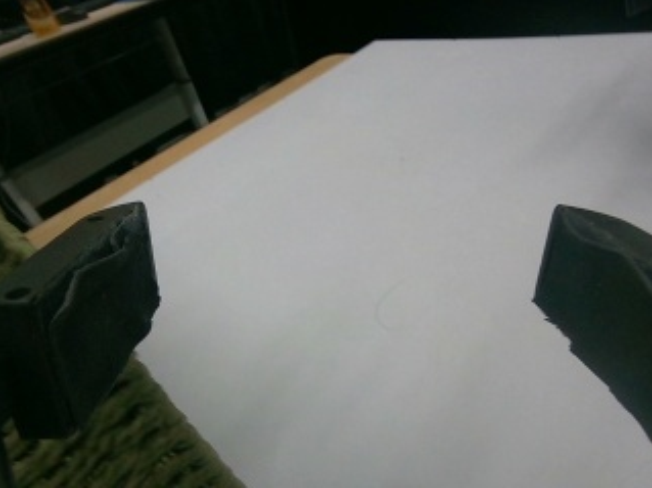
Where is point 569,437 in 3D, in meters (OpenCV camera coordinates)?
(0.093, 0.075, 0.172)

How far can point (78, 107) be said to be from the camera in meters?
1.593

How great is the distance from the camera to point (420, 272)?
0.260 m

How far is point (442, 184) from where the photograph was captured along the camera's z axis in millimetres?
326

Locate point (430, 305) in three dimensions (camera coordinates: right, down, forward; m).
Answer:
(0.056, 0.033, 0.239)

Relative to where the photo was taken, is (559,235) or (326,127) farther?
(326,127)

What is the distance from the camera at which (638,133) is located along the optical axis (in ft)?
1.071

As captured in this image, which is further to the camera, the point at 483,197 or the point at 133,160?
the point at 133,160

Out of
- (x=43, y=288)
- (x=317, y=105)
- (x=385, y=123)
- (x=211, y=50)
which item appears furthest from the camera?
(x=211, y=50)

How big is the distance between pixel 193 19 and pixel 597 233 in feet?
7.687

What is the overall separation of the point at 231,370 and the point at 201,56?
2.231 meters

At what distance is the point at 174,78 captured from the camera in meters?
1.716

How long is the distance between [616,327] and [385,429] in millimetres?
135

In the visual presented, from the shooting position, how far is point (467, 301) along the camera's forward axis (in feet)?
0.774

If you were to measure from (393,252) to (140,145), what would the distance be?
1694 millimetres

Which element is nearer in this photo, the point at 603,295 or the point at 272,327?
the point at 603,295

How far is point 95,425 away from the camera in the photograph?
0.355ft

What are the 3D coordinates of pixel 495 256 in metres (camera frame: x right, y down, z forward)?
(0.097, 0.007, 0.257)

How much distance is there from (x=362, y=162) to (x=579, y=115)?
0.589 feet

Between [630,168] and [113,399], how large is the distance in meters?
0.327

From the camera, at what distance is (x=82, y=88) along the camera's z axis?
1.600 meters

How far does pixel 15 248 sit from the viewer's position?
0.136 metres

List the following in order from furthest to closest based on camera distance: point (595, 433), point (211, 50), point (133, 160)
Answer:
point (211, 50), point (133, 160), point (595, 433)
